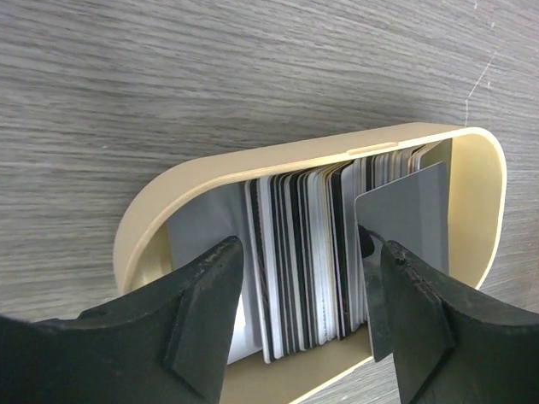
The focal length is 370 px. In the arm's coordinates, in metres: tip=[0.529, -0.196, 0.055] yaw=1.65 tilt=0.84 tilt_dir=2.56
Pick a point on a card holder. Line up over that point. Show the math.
Card holder: at (199, 182)
Going straight down, the gripper lands at: (305, 243)
Error right in the picture ≈ -0.045 m
Error up in the picture ≈ 0.033 m
Picture right, in the arm's axes = (cos(yaw), sin(yaw)) = (cos(1.65), sin(1.65)) = (-0.079, 0.997)
Picture up, in the arm's axes = (-sin(yaw), cos(yaw)) = (-0.997, -0.079)
Move = error right × picture right + error up × picture up = -0.045 × (-0.079, 0.997) + 0.033 × (-0.997, -0.079) = (-0.029, -0.047) m
Goal = tip + move = (0.529, -0.196) + (-0.029, -0.047) = (0.500, -0.243) m
Distance to move = √((-0.029)² + (-0.047)²) = 0.055 m
Lined up already (within 0.02 m)? 0.055 ≥ 0.02, so no
